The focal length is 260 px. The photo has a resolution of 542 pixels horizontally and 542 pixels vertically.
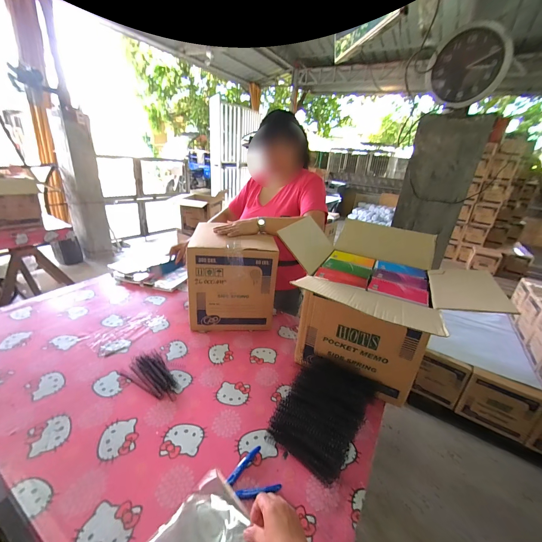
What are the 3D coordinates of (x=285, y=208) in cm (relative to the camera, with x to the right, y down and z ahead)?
(6.1, -27.2, 113.6)

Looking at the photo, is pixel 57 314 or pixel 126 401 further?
pixel 57 314

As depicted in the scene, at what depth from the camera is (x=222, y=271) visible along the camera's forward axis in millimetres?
816

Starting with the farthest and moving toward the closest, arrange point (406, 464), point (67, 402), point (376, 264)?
point (406, 464)
point (376, 264)
point (67, 402)

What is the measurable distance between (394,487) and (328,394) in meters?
1.016

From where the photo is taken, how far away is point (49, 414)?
58.2 cm

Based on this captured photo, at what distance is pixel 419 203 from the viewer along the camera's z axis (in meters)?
1.290

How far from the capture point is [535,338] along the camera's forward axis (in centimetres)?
155.5

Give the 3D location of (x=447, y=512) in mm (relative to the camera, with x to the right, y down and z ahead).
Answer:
(774, 1060, 1156)

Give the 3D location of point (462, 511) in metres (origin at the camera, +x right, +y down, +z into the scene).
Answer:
(0.858, 1.076, 1.178)

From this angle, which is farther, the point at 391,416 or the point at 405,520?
the point at 391,416

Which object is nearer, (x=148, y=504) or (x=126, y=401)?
(x=148, y=504)

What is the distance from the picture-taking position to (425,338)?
59.2 cm

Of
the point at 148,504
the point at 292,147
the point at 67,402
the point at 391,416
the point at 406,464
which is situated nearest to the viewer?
the point at 148,504

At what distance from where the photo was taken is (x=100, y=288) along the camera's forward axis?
1076mm

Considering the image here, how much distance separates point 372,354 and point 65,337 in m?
0.897

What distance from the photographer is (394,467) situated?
1318 mm

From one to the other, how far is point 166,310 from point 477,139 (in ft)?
4.844

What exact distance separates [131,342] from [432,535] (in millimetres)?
1430

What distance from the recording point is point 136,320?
2.993 ft

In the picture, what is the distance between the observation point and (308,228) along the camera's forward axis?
0.899m

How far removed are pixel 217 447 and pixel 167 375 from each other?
240 millimetres

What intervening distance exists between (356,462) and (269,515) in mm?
233
